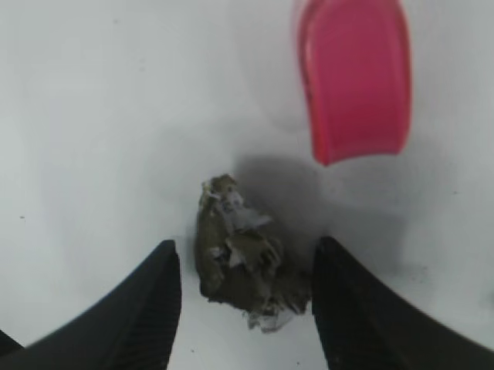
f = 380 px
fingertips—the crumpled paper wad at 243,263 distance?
roughly 0.02 m
